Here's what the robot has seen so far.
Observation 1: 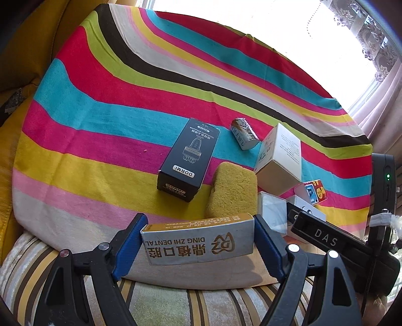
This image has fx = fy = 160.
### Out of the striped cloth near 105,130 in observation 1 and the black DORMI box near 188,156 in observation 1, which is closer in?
the black DORMI box

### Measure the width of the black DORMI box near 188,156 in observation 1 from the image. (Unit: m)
0.038 meters

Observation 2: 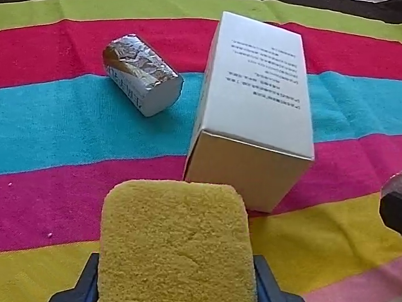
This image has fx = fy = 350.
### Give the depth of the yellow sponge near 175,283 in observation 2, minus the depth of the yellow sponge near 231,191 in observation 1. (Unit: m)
-0.051 meters

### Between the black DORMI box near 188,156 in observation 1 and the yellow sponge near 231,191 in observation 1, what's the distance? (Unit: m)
0.053 meters

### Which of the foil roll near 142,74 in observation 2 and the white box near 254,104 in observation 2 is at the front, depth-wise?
the white box

